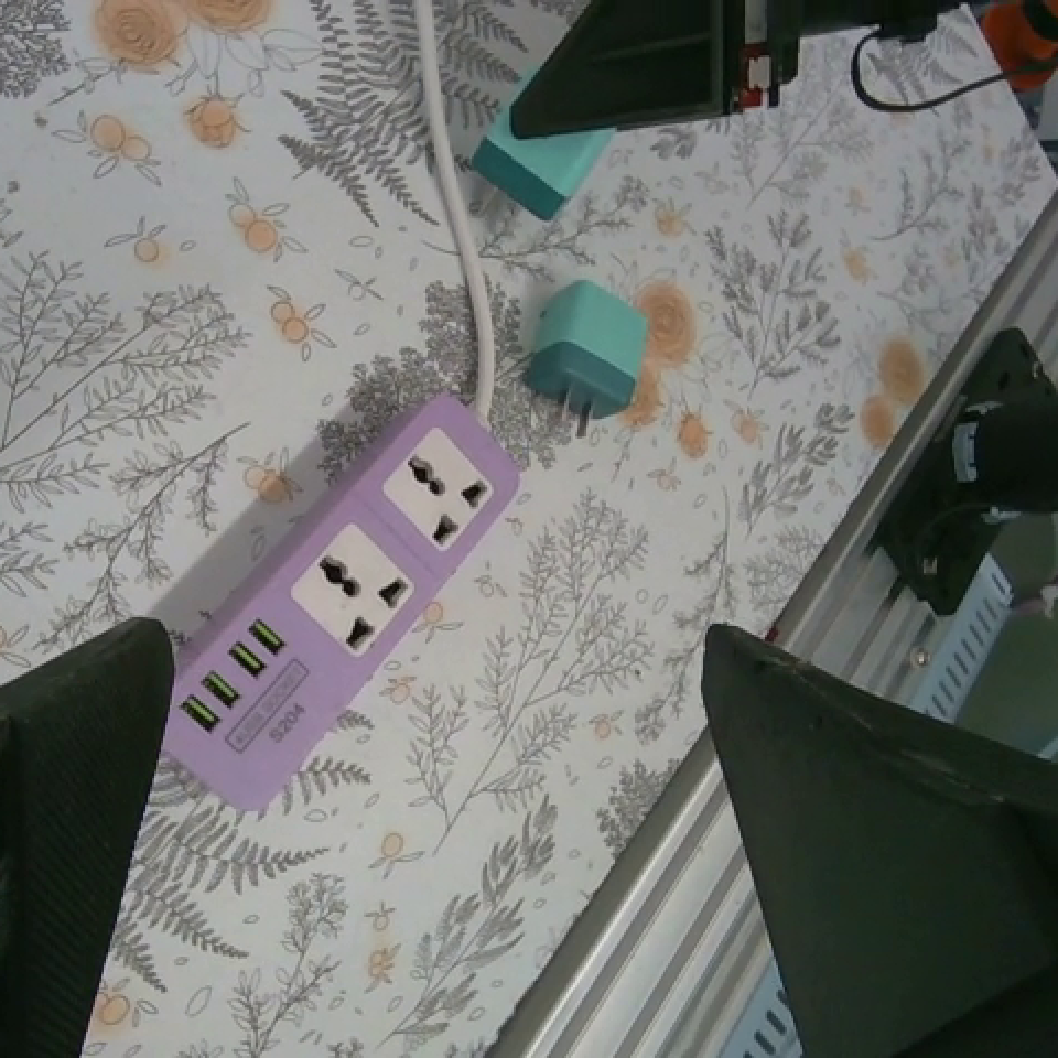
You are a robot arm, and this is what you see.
An instruction says 'move ___ from the purple socket block located at [261, 739] to reach the teal plug located at [589, 351]' in the camera's view. Which word would make it wrong, left or right? Answer in JSON.
Answer:
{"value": "left"}
Is the teal plug located at [589, 351] the wrong answer to 'which is more to the right in this image, the teal plug located at [589, 351] or the purple socket block located at [261, 739]?'
Answer in JSON.
Answer:
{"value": "no"}
